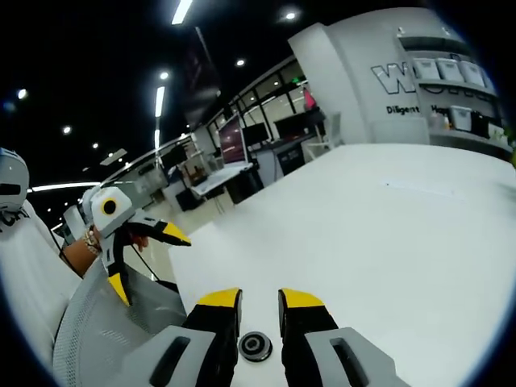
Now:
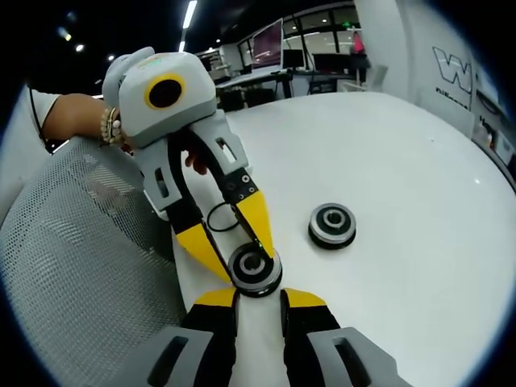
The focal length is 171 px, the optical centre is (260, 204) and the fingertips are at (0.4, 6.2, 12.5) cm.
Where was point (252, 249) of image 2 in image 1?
[252, 336]
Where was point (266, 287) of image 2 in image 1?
[262, 356]
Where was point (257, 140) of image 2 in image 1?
[238, 247]
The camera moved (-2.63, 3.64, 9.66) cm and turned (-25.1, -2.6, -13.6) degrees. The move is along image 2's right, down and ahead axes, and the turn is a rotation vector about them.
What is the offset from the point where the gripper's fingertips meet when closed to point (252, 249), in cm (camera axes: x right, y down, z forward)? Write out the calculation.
Same point in image 1: (252, 336)
Lens distortion: too large to triangulate
Estimated depth ≈ 13.1 cm
Right of the camera = (x - centre x) · depth / focal length = (252 - 260) · 13.1 / 171 = -0.6 cm
Down from the camera = (y - centre y) · depth / focal length = (249 - 204) · 13.1 / 171 = 3.4 cm
Offset = (right, down, depth) - fingertips = (-0.6, 3.4, 13.1) - (0.4, 6.2, 12.5) = (-1.0, -2.8, 0.6) cm
Would closing now pinch that exact spot? no
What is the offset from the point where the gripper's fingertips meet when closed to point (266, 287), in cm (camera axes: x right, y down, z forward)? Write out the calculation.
Same point in image 1: (262, 356)
Lens distortion: too large to triangulate
Estimated depth ≈ 11.3 cm
Right of the camera ≈ 0.4 cm
Down from the camera ≈ 6.0 cm
Offset = (right, down, depth) - fingertips = (0.4, 6.0, 11.3) - (0.4, 6.2, 12.5) = (0.0, -0.2, -1.2) cm
Would closing now pinch that exact spot? yes
